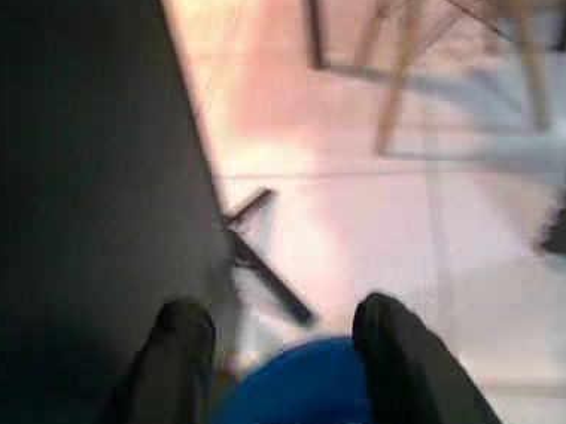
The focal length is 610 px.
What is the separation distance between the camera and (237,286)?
993mm

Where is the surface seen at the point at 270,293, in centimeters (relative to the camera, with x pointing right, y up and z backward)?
(-2.2, -14.5, -106.5)

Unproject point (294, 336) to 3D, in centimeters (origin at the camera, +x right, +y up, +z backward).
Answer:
(1.9, -20.7, -99.6)

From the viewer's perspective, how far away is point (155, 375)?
3.06 inches

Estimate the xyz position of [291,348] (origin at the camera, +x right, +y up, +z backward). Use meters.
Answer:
(0.010, -0.160, -0.703)

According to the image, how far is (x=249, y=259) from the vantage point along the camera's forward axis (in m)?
1.079

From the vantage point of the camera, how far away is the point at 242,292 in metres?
1.026

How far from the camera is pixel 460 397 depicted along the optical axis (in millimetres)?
75

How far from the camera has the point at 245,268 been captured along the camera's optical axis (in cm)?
110.1

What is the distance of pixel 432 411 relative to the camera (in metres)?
0.075

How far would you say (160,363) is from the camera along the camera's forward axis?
0.263 ft

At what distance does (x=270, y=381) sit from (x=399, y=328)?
25.08 inches

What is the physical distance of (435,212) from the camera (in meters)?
1.168
